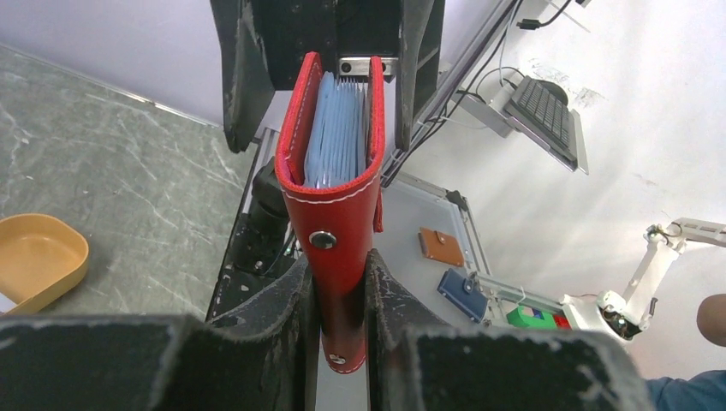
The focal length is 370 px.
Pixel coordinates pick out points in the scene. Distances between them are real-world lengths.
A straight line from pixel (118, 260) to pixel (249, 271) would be 174mm long.
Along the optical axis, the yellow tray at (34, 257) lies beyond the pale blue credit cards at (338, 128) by 341mm.
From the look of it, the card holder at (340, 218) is 87mm from the camera.
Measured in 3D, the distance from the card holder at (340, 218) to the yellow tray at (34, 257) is 529mm.
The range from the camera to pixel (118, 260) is 491mm.
